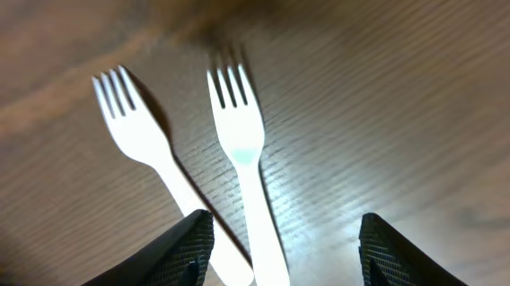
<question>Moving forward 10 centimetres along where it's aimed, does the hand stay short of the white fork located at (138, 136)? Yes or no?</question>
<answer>no</answer>
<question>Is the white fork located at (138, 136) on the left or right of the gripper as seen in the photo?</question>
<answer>left</answer>
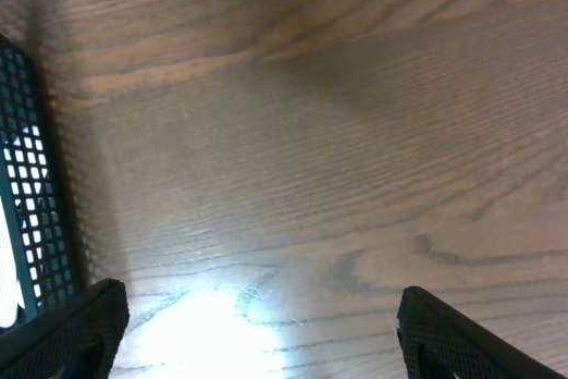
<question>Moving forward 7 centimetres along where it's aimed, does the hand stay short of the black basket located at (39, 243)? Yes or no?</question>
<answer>yes</answer>
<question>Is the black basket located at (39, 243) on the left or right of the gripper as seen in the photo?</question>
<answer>left</answer>
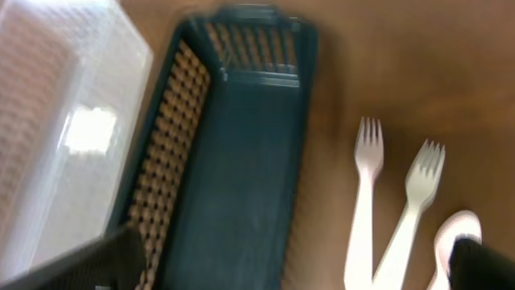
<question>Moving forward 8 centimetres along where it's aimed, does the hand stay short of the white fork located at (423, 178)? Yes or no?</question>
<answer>yes</answer>
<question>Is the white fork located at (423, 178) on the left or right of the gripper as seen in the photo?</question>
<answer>right</answer>
